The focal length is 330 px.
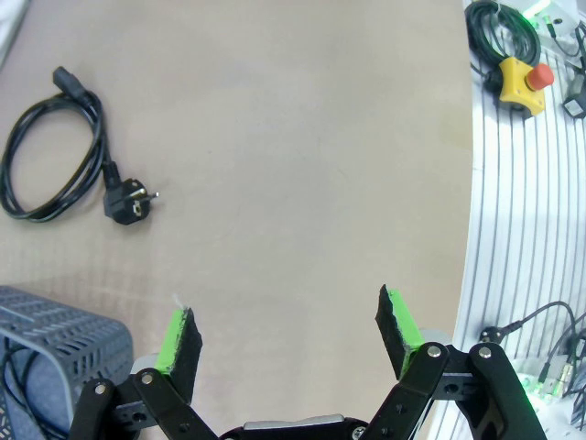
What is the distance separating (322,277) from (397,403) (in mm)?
216

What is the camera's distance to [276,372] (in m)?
0.283

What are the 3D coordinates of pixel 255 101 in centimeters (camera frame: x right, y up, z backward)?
(-3.5, 11.5, -29.3)

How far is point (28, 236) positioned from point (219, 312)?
9.10 inches

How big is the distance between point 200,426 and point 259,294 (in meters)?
0.216

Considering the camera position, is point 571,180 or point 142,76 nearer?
point 142,76

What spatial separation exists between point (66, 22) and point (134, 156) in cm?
23.2

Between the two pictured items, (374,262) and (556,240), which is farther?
(556,240)

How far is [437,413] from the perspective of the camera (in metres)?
0.430

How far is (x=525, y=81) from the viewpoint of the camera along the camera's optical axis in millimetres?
397

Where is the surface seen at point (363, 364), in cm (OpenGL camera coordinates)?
(6.5, -12.9, -28.5)

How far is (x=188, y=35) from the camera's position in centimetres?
29.4

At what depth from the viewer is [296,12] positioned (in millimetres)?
299

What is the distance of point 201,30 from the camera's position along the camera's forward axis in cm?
29.5

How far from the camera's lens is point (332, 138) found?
0.965ft

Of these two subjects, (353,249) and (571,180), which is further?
(571,180)

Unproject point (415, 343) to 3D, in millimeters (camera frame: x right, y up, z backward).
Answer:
(39, -38, -98)

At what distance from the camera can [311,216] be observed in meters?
0.290

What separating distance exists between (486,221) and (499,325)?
0.167m

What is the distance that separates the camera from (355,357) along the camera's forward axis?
11.24 inches

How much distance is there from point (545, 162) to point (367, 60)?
15.59 inches
